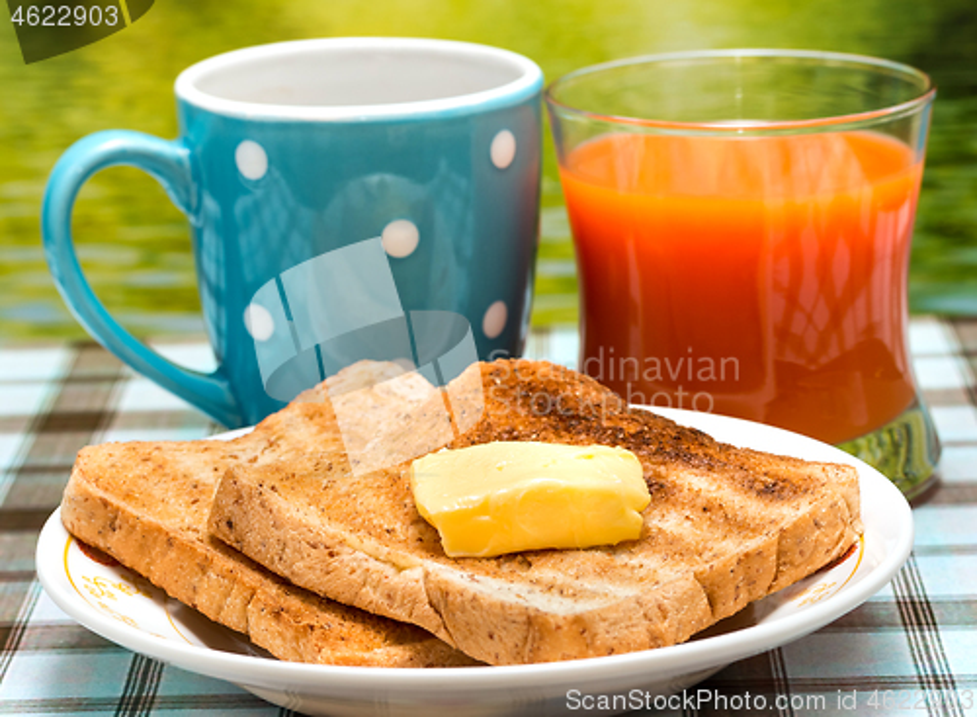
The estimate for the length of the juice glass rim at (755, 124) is 9.5cm.
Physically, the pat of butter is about 4.6cm in length.
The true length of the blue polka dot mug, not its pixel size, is 12.6cm.
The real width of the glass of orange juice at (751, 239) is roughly 10.0cm.
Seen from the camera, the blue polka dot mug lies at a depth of 40.4cm.
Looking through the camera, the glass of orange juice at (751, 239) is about 39.0cm away.
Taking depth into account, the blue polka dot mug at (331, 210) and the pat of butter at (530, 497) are 11.8cm apart.
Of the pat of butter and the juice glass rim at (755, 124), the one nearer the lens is the pat of butter.
